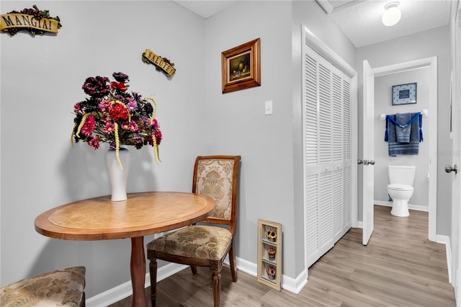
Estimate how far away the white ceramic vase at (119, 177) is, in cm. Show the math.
Opposite edges: (121, 147), (121, 201)
Actual size ≈ 32.0 cm
Apparent size = 201 − 147 = 54 px
Focal length ≈ 230 px
Distance = focal length × actual size ÷ apparent size = 230 × 32.0 ÷ 54 = 136.3 cm
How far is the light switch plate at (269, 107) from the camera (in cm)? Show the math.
Opposite edges: (268, 100), (268, 115)
Actual size ≈ 12.1 cm
Apparent size = 115 − 100 = 15 px
Distance = focal length × actual size ÷ apparent size = 230 × 12.1 ÷ 15 = 185.5 cm
